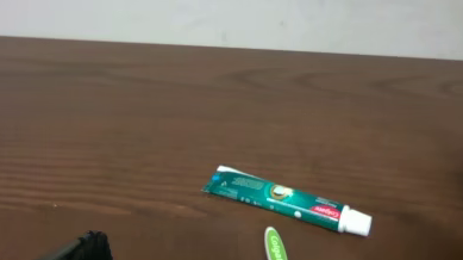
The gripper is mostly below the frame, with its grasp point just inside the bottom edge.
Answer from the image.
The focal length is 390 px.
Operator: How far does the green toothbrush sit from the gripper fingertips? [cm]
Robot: 19.4
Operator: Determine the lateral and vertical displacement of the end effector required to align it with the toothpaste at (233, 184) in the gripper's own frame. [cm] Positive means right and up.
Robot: (-4.5, -13.2)
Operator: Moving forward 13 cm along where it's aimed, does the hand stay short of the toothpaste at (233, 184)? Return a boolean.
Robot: true
